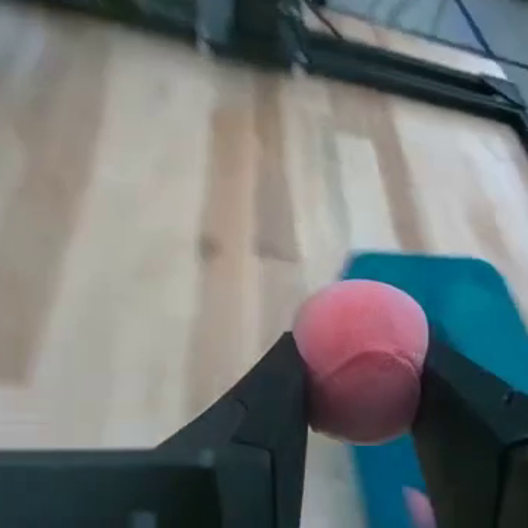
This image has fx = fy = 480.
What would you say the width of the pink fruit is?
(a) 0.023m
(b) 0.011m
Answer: a
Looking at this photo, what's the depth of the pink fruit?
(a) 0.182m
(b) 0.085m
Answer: b
